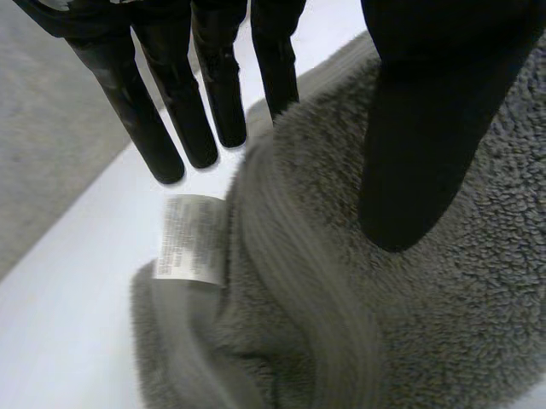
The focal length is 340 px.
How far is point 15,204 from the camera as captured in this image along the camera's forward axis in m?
0.50

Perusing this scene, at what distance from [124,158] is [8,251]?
222 mm

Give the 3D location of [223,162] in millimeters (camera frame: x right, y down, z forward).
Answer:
(-53, -47, 348)

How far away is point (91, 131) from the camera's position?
54.0 cm

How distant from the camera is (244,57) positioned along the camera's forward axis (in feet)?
1.70

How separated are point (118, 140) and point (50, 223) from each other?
6.77 inches

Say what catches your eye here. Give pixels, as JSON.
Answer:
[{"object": "white care label", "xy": [189, 239]}]

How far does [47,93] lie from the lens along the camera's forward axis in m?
0.49

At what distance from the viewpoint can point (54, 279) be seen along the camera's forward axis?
39.7 cm

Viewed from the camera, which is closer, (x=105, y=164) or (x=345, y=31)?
(x=345, y=31)

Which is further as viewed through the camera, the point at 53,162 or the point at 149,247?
the point at 53,162

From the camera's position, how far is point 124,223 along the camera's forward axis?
386 millimetres

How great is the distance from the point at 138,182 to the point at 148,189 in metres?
0.04

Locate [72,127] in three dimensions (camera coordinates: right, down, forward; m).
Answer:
(-0.316, -0.126, 0.523)

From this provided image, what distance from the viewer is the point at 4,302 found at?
440 mm

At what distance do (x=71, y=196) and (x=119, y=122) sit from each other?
0.15 meters

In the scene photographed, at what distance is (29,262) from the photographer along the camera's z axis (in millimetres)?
486
